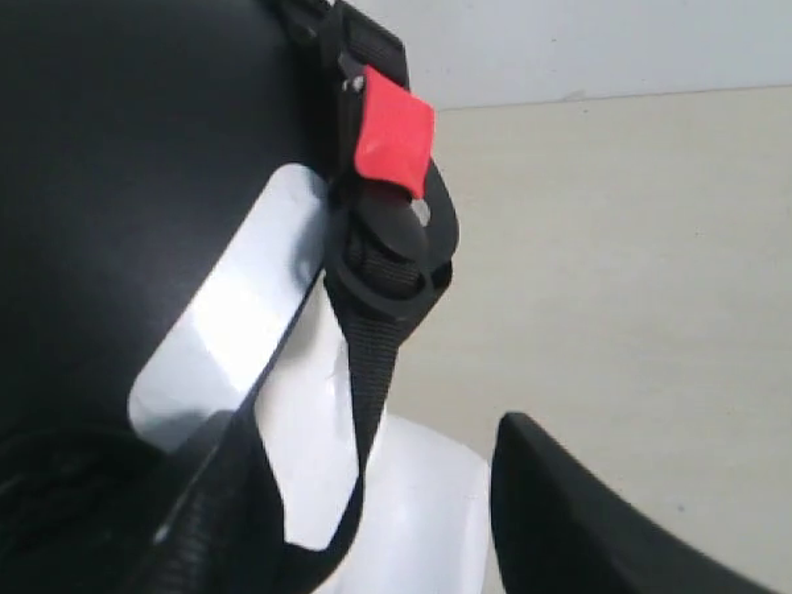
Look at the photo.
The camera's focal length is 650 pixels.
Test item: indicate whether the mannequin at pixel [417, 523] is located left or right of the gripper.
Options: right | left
right
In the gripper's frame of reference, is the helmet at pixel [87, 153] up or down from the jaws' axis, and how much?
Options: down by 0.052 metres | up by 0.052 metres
up by 0.052 metres
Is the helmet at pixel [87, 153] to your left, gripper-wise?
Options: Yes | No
Yes
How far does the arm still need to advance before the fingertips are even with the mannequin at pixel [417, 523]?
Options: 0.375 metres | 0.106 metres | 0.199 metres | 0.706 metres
0.199 metres
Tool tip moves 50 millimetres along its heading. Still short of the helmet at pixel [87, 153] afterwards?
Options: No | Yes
No
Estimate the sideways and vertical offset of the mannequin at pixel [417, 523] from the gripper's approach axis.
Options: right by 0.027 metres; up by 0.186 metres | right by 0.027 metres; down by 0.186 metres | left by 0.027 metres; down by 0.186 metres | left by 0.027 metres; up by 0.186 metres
right by 0.027 metres; down by 0.186 metres
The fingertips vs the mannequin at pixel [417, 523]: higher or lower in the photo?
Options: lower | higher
higher
